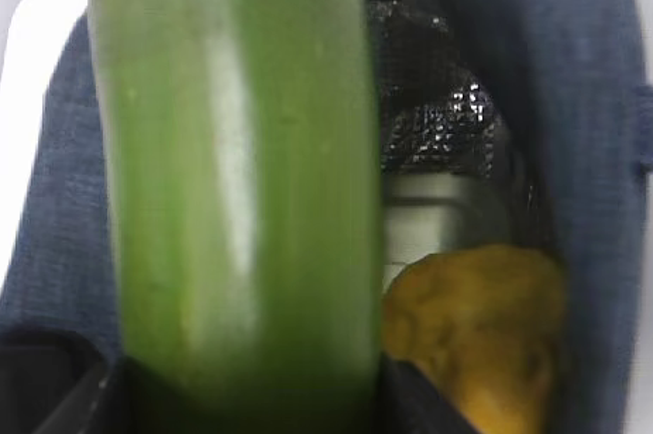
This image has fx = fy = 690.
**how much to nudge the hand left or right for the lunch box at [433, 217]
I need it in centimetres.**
Right by 6.9 centimetres.

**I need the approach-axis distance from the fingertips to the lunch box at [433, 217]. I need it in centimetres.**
13.7 centimetres.

